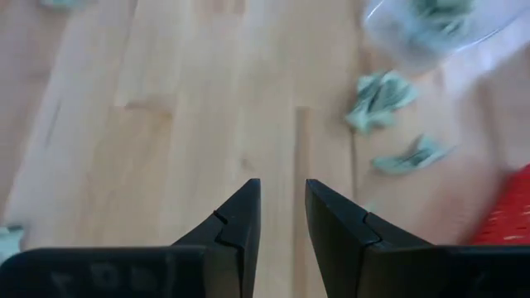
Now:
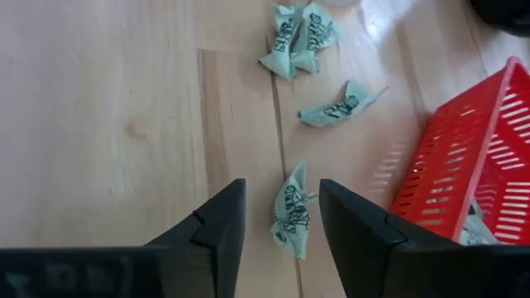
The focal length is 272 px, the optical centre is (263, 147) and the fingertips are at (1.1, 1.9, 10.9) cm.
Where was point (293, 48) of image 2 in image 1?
[371, 108]
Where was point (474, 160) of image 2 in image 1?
out of view
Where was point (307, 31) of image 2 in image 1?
[384, 95]
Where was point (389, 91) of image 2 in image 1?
[465, 146]
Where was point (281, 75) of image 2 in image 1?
[358, 130]
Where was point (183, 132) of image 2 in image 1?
[279, 168]
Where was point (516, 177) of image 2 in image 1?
out of view
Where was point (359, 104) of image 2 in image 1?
[431, 156]
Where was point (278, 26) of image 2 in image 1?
[359, 91]
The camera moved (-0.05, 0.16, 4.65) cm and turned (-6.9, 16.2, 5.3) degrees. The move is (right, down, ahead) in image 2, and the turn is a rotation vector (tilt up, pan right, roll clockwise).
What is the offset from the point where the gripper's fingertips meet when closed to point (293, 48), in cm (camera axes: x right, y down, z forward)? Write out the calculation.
Same point in image 1: (371, 108)
Lens distortion: small
Corrected for the turn = (371, 108) rotated by (6.9, -16.2, -5.3) degrees = (285, 71)
Parallax in y = 71 − 48 = 23 px
Pixels from centre = 71 − 147 = -76 px
Depth = (focal length × move down − pixels from centre × move ahead) ÷ parallax = (272 × 0.16 − (-76) × 4.65) ÷ 23 = (43.52 − (-353.4)) ÷ 23 = 396.92 ÷ 23 = 17.3 cm
Right of the camera = (x − centre x) × depth ÷ focal length = (293 − 263) × 17.3 ÷ 272 = 1.9 cm
Down from the camera = (y − centre y) × depth ÷ focal length = (48 − 147) × 17.3 ÷ 272 = -6.3 cm
From the fingertips = (right, down, depth) − fingertips = (1.9, -6.3, 17.3) − (1.1, 1.9, 10.9) = (0.8, -8.2, 6.4) cm
Between the fingers? no
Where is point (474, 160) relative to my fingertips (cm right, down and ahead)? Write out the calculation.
Same point in image 1: out of view, so can't triangulate
Depth by eye ≈ 13.7 cm
Right of the camera ≈ 10.8 cm
Down from the camera ≈ 0.7 cm
From the fingertips = (right, down, depth) − fingertips = (10.8, 0.7, 13.7) − (1.1, 1.9, 10.9) = (9.7, -1.2, 2.8) cm
Between the fingers? no
